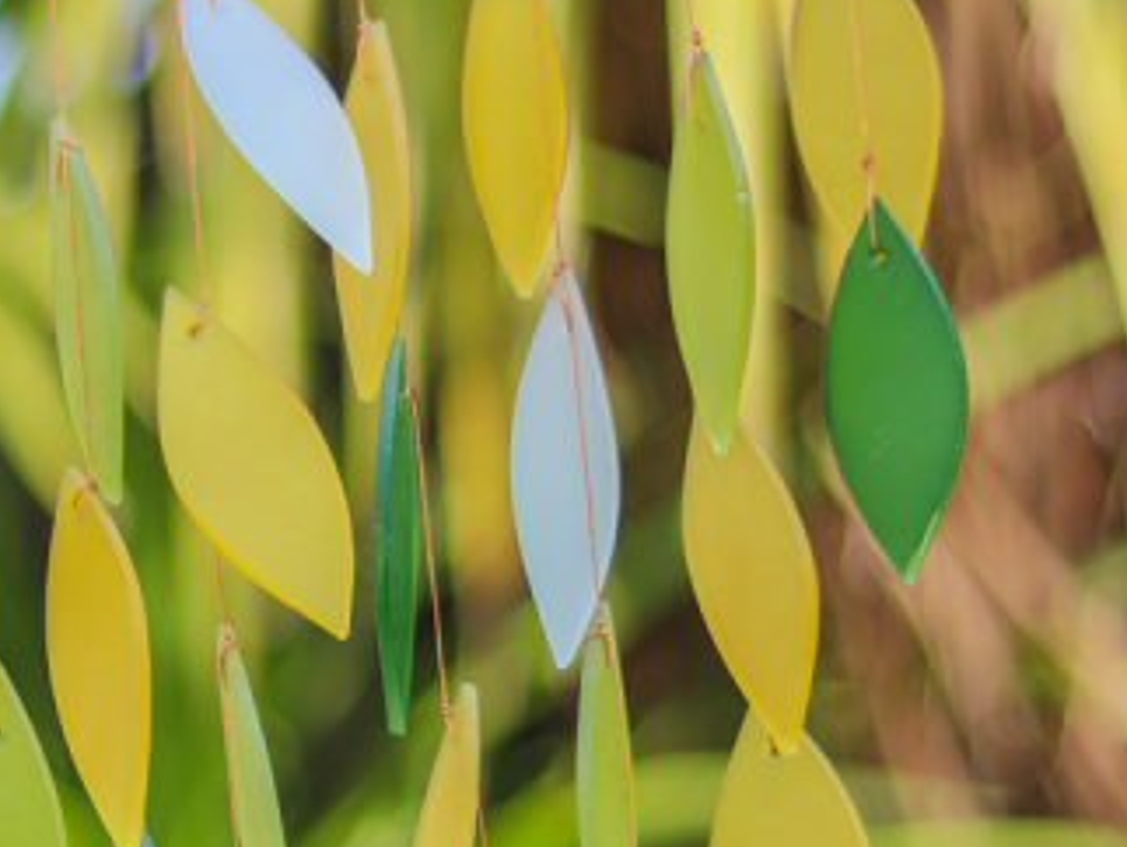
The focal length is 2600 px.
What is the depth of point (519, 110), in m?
0.52
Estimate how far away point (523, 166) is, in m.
0.52
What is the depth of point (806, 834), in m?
0.50
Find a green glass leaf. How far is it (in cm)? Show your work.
Position in the image: (712, 250)
Opposite edges: (701, 54), (722, 453)
Span in the image = sqrt((722 - 701)**2 + (453 - 54)**2) = 400 px
Real span ~ 7.8 cm
Depth = focal length * real span / span in the image = 2600 * 7.8 / 400 = 50.7 cm
